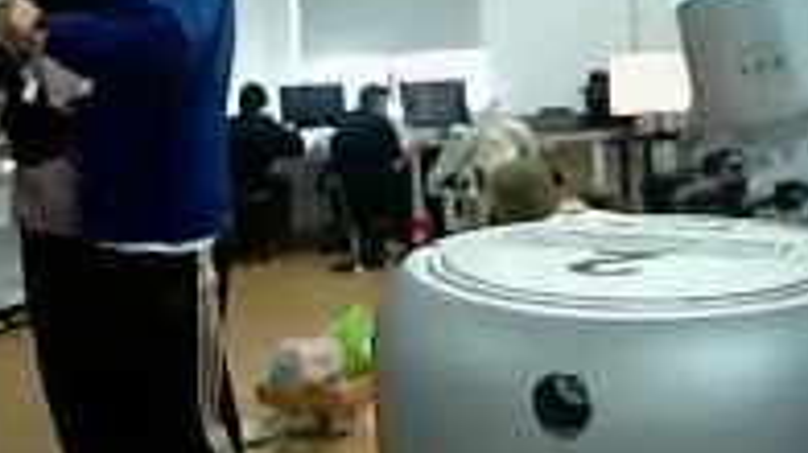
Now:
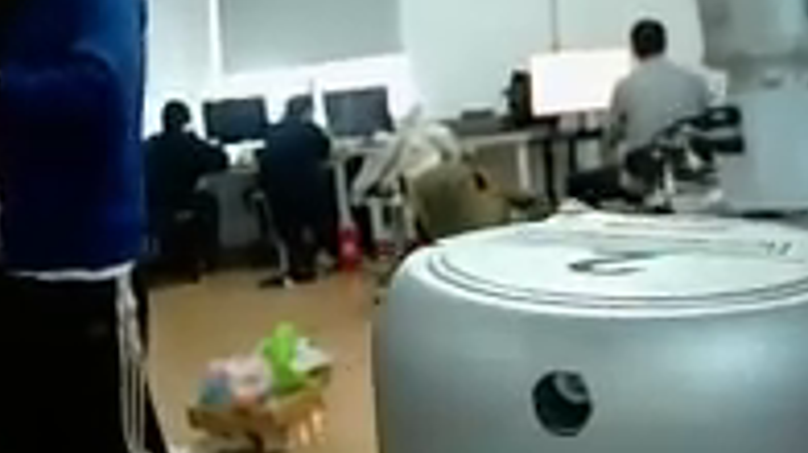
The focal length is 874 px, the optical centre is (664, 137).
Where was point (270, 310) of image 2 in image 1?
[342, 293]
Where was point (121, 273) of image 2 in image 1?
[201, 248]
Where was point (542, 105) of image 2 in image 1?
[619, 104]
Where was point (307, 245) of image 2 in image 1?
[378, 232]
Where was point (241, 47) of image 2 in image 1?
[320, 34]
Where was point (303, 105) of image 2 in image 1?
[378, 94]
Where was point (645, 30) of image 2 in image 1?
hidden
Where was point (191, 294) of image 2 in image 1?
[262, 275]
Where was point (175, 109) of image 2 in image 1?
[252, 92]
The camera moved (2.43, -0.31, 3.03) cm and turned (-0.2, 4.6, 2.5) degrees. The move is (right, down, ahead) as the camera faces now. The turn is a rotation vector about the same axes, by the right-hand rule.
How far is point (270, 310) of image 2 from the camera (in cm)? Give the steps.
In image 1: (342, 293)
Lens distortion: too large to triangulate
Estimated depth ≈ 412.6 cm
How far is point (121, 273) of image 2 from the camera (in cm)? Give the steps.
In image 1: (201, 248)
Lens distortion: too large to triangulate
Estimated depth ≈ 139.0 cm
